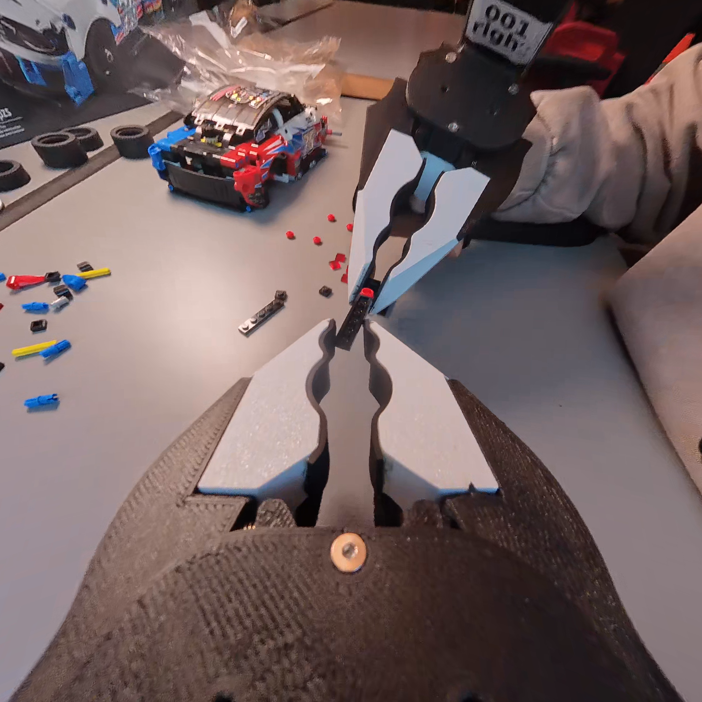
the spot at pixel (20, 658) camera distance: 11.5 cm
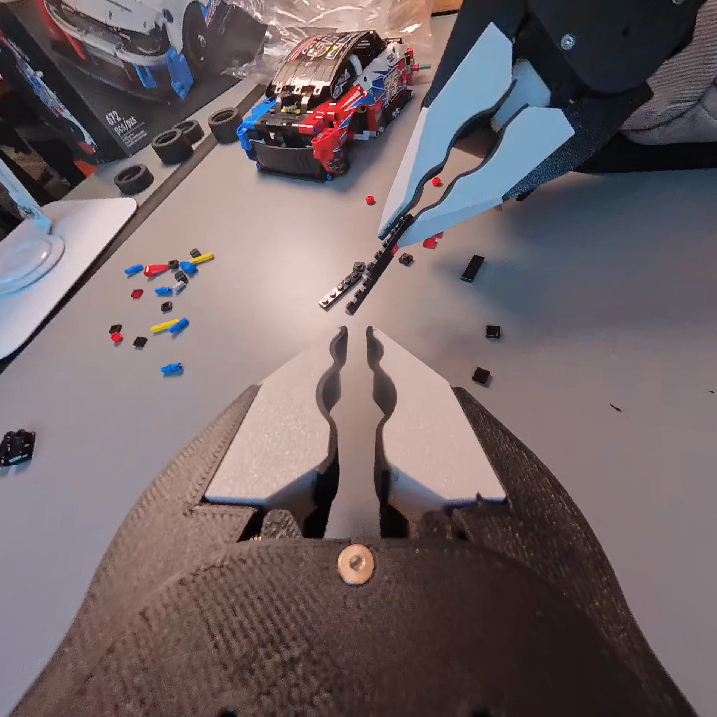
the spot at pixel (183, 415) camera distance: 20.1 cm
